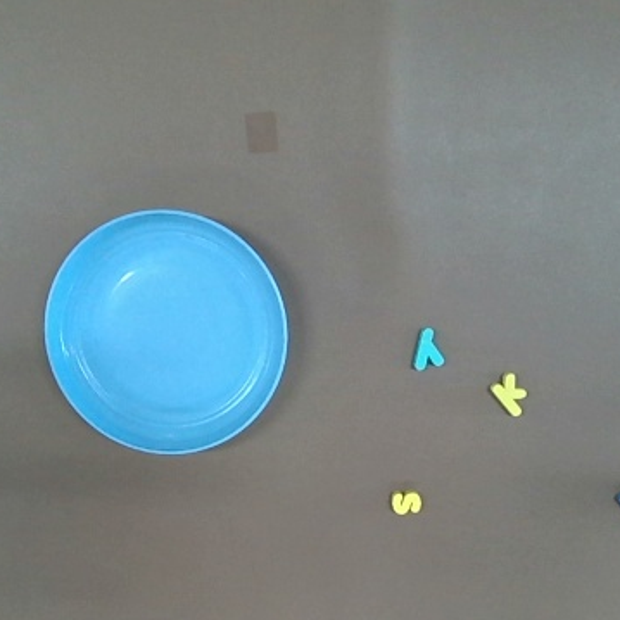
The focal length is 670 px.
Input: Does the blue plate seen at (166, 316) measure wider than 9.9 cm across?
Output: Yes
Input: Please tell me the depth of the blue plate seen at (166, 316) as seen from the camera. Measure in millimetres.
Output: The depth is 557 mm.
